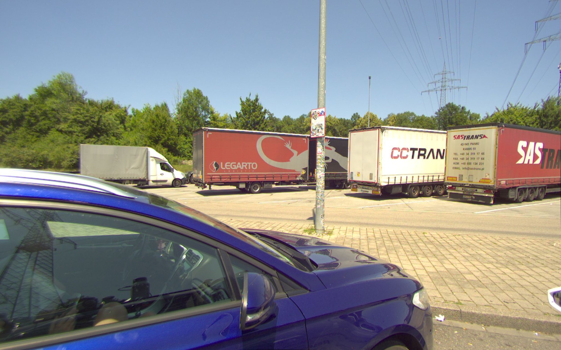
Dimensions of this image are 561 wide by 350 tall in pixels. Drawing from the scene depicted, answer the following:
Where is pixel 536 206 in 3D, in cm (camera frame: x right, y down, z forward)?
(1201, 133, 1359)

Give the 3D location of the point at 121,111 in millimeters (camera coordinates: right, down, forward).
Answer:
(-24988, -9810, 44509)

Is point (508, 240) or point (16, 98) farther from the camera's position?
point (16, 98)

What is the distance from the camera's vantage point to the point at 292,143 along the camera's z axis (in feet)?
67.1

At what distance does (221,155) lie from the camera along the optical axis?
702 inches

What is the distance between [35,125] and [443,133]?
4801cm

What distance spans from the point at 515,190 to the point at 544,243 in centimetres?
1275

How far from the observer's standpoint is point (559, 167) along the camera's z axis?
60.5 feet

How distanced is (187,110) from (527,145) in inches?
1489

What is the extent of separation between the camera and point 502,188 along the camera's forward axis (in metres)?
15.3

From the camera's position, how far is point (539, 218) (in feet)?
33.7

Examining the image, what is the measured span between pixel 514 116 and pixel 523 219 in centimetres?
3481

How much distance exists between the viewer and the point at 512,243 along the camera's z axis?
5.76 metres

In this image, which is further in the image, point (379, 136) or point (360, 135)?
point (360, 135)

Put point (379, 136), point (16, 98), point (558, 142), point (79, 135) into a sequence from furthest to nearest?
point (16, 98) > point (79, 135) > point (558, 142) > point (379, 136)

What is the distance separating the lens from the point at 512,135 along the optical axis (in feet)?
49.6

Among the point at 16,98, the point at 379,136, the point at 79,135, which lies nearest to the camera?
the point at 379,136

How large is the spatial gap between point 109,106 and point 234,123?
19.1 m

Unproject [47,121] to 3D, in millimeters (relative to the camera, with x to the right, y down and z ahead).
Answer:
(-32814, -7517, 40118)

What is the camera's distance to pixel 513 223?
9.01m

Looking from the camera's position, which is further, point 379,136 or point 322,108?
point 379,136

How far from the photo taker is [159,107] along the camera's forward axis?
141ft

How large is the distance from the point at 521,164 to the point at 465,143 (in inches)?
141
